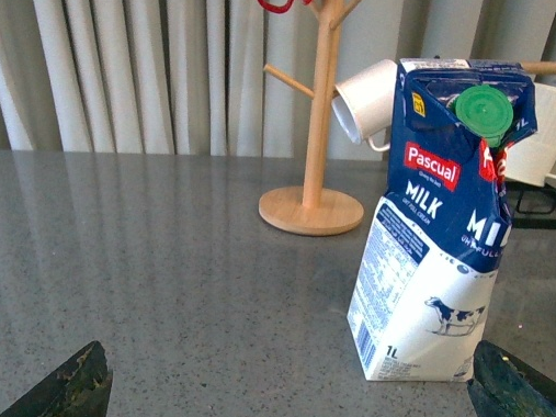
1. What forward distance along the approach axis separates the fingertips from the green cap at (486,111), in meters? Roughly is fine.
0.15 meters along the approach axis.
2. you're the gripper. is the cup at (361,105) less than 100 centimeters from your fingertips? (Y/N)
Y
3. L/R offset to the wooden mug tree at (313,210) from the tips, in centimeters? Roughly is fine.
For the wooden mug tree at (313,210): 8 centimeters to the right.
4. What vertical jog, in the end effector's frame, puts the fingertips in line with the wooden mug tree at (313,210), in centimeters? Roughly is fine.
The TCP, moving up or down in the end effector's frame to center on the wooden mug tree at (313,210), needs to go 15 centimeters down.
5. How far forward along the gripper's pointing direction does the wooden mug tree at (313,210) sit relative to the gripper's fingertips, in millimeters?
406 millimeters from the fingertips.
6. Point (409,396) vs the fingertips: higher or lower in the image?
Point (409,396) is lower in the image.
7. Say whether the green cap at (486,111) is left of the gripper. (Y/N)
N
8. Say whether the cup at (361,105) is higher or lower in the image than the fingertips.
In the image, the cup at (361,105) appears higher than the fingertips.
